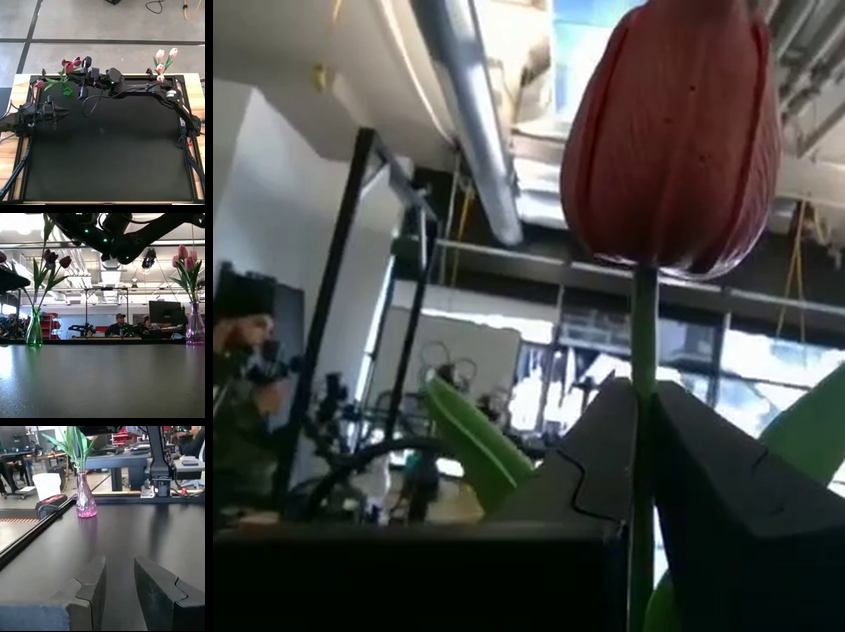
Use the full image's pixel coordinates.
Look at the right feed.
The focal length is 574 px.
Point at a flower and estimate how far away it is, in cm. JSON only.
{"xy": [666, 141], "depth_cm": 9.5}
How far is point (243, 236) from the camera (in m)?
3.616
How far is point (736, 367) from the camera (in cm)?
436.4
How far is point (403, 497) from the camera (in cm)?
145.4
